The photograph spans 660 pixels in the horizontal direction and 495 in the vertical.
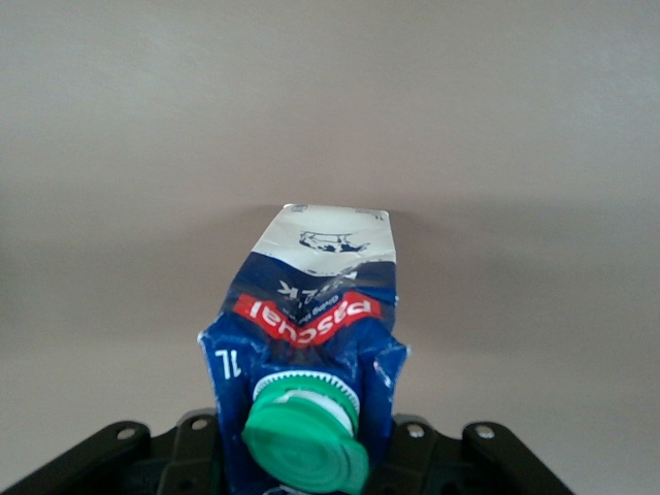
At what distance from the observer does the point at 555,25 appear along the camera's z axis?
289 mm

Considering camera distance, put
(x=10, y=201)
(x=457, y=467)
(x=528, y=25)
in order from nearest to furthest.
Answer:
1. (x=457, y=467)
2. (x=528, y=25)
3. (x=10, y=201)

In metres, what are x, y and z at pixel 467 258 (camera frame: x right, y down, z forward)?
(0.116, 0.008, 0.341)

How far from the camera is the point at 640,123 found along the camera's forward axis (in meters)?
0.309

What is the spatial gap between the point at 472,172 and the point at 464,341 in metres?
0.153

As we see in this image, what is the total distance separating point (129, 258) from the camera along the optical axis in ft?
1.124

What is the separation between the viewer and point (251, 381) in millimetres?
111

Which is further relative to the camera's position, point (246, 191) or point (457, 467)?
point (246, 191)

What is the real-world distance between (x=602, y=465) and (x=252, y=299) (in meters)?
0.457

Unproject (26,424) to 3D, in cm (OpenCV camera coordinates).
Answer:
(-30.4, 17.4, 39.3)

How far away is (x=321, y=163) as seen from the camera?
319 millimetres

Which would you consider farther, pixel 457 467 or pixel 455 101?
pixel 455 101

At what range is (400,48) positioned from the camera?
0.965ft

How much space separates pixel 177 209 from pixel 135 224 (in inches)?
1.55

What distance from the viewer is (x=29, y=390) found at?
0.382 m

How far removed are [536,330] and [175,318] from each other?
1.075 feet

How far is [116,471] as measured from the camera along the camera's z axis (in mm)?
98

